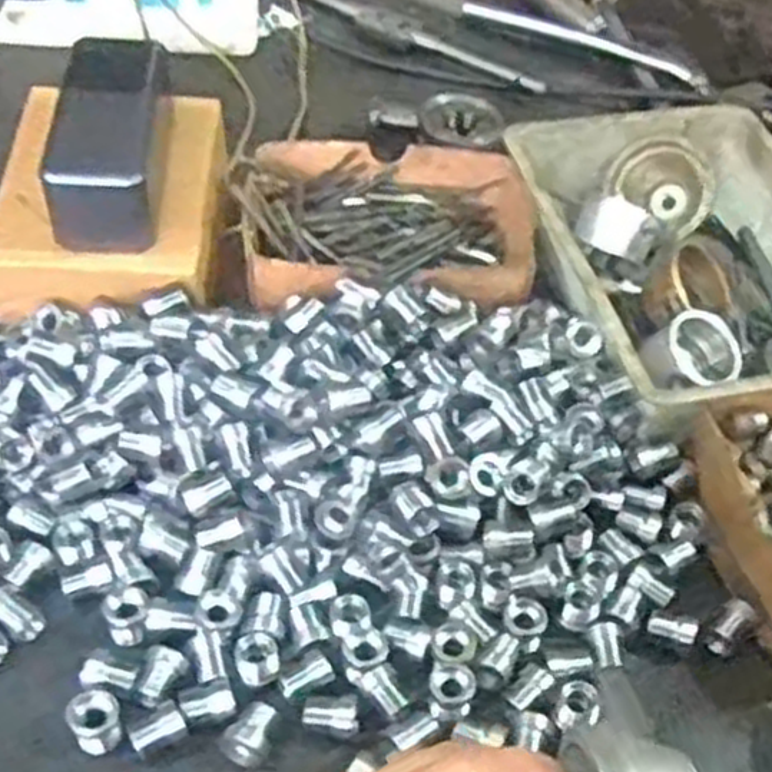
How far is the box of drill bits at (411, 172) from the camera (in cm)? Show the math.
Edge pixels: (241, 224), (536, 224)
Real span: about 18.3 cm
Span in the image = 536 - 241 = 295 px
Focal length: about 1060 px
Depth = focal length * real span / span in the image = 1060 * 18.3 / 295 = 65.8 cm
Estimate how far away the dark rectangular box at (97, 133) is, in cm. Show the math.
Edge pixels: (111, 40), (93, 251)
Real span: about 12.0 cm
Span in the image = sqrt((111 - 93)^2 + (251 - 40)^2) = 212 px
Depth = focal length * real span / span in the image = 1060 * 12.0 / 212 = 60.0 cm
